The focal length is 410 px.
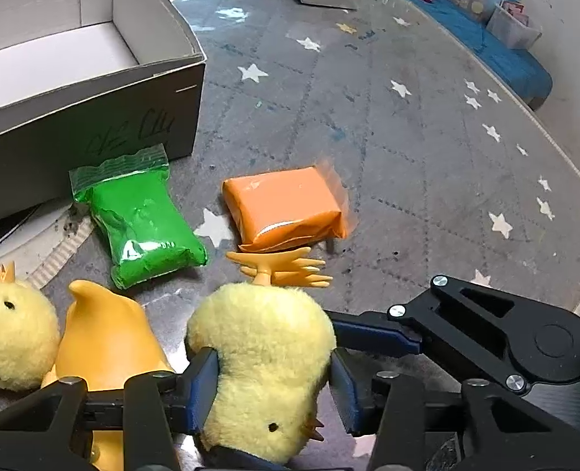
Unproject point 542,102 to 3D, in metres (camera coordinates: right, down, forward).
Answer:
(1.210, -0.654, 1.634)

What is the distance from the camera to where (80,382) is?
0.283ft

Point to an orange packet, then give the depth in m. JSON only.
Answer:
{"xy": [283, 206], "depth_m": 0.221}

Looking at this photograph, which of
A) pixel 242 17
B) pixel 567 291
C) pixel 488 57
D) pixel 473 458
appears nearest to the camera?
pixel 473 458

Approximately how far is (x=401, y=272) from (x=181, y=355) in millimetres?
141

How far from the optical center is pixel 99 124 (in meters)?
0.18

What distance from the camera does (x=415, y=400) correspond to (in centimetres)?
8.6

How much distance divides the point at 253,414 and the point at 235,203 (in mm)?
122

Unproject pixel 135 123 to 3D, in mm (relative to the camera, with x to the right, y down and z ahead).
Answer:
(-77, -58, 194)

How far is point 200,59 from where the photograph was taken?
19.2cm

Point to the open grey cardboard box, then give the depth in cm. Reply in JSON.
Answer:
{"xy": [49, 145], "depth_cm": 16.5}

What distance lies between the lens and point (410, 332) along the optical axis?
0.577ft

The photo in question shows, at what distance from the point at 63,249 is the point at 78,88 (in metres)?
0.09

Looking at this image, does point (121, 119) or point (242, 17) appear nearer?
point (121, 119)

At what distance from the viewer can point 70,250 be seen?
0.19 metres

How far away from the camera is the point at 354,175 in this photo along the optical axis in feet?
0.92

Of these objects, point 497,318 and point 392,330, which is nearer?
point 497,318

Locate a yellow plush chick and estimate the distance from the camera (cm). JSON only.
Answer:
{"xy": [265, 361], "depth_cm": 14.0}

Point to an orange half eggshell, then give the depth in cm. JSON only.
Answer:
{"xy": [104, 340], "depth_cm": 13.9}

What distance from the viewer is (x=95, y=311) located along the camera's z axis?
0.463ft

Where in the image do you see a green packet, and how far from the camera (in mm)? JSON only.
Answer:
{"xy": [143, 229], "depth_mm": 185}

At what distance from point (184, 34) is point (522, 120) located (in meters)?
0.41
